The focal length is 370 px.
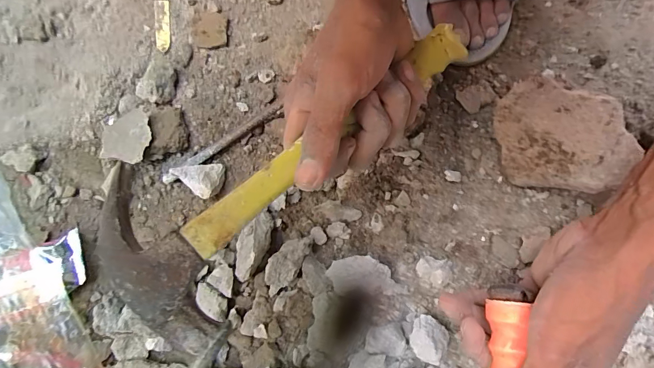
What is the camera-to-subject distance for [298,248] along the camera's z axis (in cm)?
31.5

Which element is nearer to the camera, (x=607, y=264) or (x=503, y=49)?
(x=607, y=264)

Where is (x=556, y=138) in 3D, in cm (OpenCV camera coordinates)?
(19.7, -3.9, 32.0)

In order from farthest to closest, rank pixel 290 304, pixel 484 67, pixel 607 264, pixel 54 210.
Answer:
pixel 484 67
pixel 54 210
pixel 290 304
pixel 607 264

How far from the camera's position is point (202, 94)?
0.372m

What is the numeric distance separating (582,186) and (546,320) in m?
0.160

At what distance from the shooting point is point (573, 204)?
35.1cm

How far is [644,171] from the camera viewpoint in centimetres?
22.9

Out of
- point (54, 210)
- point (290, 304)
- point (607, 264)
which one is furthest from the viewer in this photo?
point (54, 210)

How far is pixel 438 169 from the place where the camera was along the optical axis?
0.350 m

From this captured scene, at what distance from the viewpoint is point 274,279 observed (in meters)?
0.314

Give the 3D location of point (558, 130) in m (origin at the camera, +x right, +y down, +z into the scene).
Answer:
(0.201, -0.046, 0.323)

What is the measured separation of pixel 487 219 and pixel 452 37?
16.9 centimetres

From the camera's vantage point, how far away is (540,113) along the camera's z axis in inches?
12.90

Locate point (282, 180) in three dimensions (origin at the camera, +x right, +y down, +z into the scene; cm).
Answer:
(-2.7, -0.2, 22.5)

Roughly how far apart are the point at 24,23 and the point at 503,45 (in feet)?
1.622

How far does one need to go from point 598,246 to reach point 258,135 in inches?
11.15

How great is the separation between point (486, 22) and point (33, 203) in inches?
18.81

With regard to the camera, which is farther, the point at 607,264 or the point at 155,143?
the point at 155,143

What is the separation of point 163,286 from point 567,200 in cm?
35.3

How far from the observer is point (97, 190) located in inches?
13.95

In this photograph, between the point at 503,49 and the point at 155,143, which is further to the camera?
the point at 503,49

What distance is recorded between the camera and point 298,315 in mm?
324
